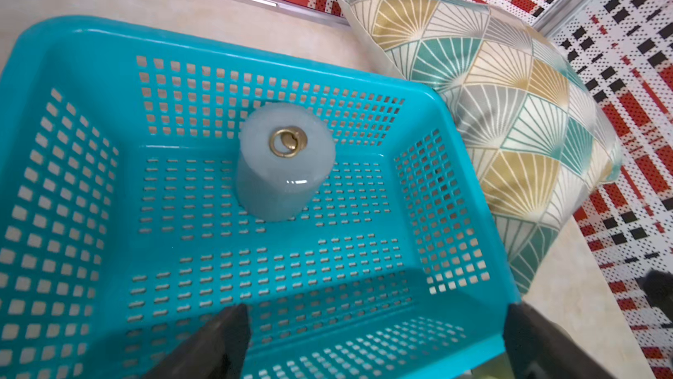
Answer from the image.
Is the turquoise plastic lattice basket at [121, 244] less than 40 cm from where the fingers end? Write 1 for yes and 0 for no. 1
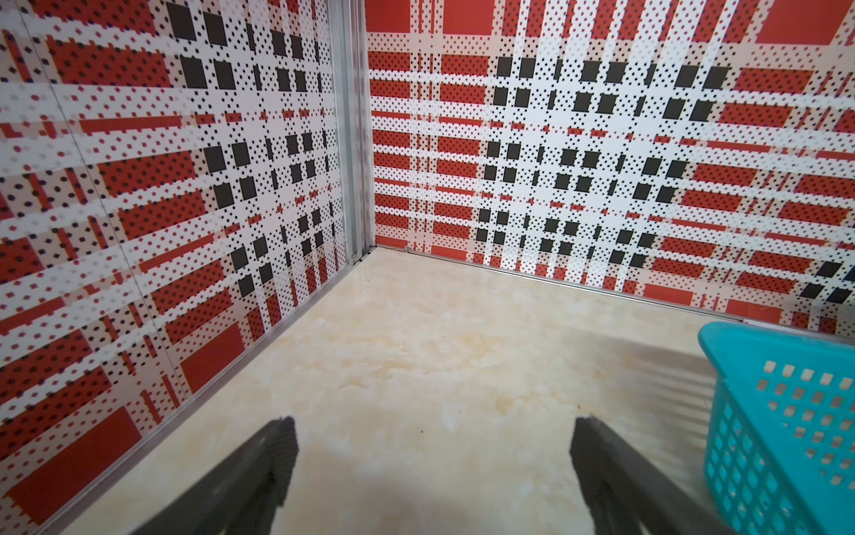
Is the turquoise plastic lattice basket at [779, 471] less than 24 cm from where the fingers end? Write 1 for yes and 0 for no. 1
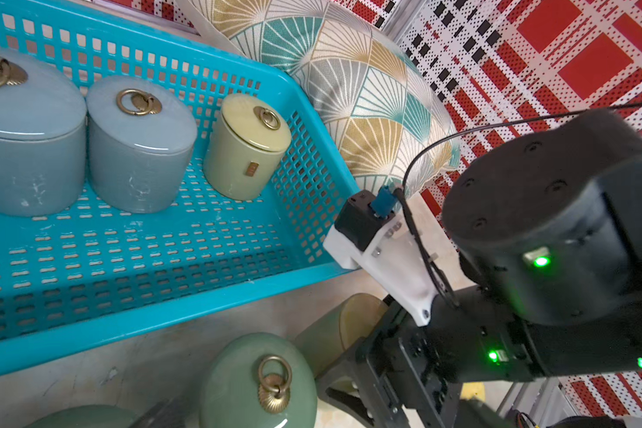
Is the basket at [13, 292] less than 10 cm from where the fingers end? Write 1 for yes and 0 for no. 0
